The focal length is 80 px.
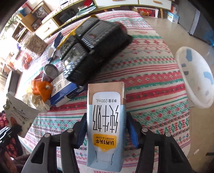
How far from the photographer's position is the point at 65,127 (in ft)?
0.48

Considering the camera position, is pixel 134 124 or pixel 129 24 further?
pixel 129 24

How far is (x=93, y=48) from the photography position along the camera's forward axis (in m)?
0.09

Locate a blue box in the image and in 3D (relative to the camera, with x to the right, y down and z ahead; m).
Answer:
(64,91), at (-0.081, -0.004, 0.140)

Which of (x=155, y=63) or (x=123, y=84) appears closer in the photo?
(x=123, y=84)

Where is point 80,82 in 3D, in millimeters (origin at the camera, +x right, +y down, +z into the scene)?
(-39, -17, 116)

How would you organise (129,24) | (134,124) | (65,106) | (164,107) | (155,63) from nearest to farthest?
(134,124) → (164,107) → (155,63) → (65,106) → (129,24)

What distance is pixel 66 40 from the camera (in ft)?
0.41

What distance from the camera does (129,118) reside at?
0.10 metres

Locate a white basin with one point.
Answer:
(195, 77)

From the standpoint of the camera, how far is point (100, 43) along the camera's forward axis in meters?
0.09

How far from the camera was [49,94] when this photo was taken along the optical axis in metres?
0.14

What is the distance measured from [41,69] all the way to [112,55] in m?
0.28

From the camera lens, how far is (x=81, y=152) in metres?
0.12

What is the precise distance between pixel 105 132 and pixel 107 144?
0.048ft

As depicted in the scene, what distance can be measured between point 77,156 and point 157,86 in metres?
0.20

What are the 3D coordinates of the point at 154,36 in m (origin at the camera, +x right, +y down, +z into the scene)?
(0.132, -0.159, 0.159)

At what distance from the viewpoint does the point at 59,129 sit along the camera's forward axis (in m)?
0.15

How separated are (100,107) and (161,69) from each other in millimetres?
137
